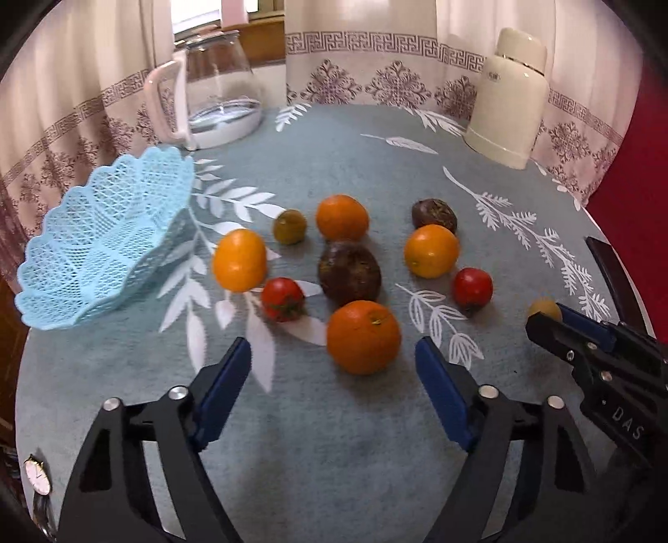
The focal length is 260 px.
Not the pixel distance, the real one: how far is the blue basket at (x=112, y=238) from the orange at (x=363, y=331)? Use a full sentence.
Going straight from the blue basket at (x=112, y=238) to the orange at (x=363, y=331) covers 26.4 cm.

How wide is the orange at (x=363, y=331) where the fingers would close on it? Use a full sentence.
The orange at (x=363, y=331) is approximately 3.8 cm in width.

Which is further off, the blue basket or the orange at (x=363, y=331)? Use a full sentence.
In terms of distance to the camera, between the blue basket and the orange at (x=363, y=331) the larger belongs to the blue basket.

